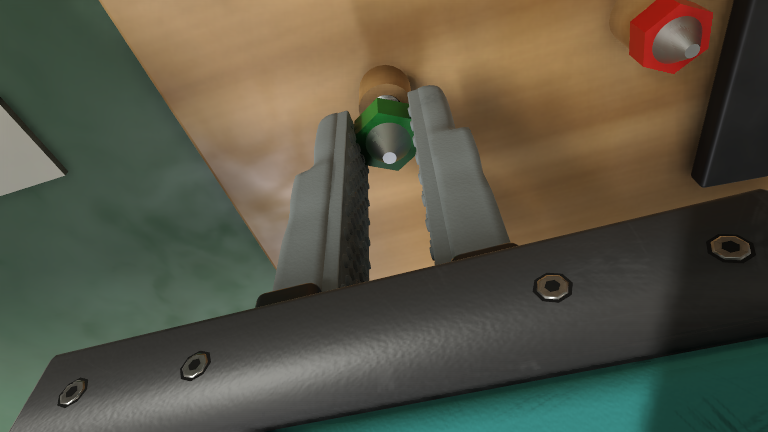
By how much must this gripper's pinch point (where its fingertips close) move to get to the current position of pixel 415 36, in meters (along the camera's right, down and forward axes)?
(0.010, -0.034, 0.012)

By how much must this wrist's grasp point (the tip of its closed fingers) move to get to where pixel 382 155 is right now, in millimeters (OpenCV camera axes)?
(-1, 11, -12)

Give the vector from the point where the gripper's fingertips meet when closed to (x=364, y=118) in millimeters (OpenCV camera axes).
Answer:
(-7, -2, -6)

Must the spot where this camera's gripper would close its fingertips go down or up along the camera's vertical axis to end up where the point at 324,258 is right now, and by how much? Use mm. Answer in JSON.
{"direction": "down", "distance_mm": 37}

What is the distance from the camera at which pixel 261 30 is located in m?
0.159

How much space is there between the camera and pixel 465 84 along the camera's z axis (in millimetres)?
174

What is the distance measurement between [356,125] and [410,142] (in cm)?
1.8

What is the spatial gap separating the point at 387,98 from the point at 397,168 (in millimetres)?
25

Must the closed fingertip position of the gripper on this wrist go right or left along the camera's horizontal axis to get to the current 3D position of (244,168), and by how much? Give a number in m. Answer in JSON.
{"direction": "left", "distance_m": 0.059}

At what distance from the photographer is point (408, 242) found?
22.4 cm

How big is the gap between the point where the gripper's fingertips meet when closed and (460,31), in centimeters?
4.5

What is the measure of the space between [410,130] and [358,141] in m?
0.016

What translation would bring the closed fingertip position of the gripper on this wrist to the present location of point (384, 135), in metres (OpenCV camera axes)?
(-0.001, 0.005, -0.011)

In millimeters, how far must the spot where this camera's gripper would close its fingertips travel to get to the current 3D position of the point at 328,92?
37

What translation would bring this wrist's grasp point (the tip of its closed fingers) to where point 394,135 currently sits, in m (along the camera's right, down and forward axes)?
(0.002, 0.004, -0.011)

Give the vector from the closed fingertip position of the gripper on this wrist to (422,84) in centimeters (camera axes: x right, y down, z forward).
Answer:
(1.3, -2.0, 2.3)

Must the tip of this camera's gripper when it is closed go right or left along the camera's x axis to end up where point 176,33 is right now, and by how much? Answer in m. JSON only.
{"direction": "left", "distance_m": 0.071}

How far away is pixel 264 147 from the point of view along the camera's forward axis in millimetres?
189

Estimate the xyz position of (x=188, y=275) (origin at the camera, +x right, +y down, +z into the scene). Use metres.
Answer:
(-0.104, 0.032, 0.251)

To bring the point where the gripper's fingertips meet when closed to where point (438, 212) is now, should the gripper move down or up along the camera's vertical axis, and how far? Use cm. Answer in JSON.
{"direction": "down", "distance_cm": 2.8}
